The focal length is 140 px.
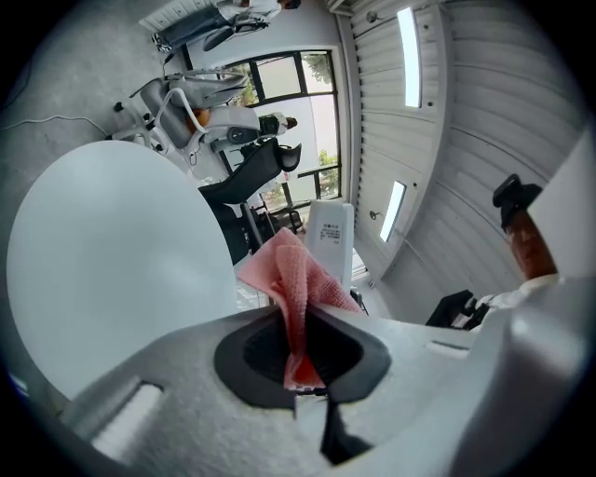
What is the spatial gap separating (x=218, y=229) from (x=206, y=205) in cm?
9.4

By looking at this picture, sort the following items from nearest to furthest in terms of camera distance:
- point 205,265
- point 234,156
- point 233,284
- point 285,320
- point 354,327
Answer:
point 354,327 → point 285,320 → point 205,265 → point 233,284 → point 234,156

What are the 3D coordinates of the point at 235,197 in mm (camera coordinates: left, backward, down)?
(444, -956, -290)

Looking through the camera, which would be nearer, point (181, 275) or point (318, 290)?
point (318, 290)

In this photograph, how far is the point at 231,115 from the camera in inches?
28.84

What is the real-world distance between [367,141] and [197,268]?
342.0cm

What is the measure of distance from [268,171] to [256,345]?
1071mm

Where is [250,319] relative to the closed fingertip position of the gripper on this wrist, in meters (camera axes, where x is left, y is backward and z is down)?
(0.035, 0.036, -0.005)

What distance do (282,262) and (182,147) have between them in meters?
1.086

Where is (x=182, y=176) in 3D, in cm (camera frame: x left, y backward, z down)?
(30.7, -30.5, -16.4)

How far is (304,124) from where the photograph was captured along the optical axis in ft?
7.930

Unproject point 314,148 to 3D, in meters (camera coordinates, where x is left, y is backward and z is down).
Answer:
(-0.397, -2.837, -1.973)

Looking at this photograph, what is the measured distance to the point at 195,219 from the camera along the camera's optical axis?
0.337 metres

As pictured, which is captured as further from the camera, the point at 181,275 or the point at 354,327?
the point at 181,275

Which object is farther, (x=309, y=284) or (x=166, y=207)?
(x=166, y=207)

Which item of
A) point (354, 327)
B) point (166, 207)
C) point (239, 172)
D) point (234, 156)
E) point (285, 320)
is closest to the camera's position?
point (354, 327)

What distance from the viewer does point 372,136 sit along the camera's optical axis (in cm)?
225.4

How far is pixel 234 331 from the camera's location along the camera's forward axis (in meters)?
0.061

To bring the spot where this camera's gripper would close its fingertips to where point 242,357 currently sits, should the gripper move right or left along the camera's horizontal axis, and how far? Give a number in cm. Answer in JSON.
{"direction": "left", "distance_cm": 3.1}

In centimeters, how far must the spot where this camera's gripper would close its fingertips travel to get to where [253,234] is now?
72.1

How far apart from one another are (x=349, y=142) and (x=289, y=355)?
11.574 ft

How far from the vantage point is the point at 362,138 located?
8.250ft

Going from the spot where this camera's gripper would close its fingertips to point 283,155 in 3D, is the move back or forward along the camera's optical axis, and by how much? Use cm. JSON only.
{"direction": "forward", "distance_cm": 79.2}

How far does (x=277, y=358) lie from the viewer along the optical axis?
8.0 cm

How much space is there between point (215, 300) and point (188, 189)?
0.316 m

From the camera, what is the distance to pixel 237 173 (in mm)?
783

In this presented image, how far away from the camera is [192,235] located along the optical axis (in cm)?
31.2
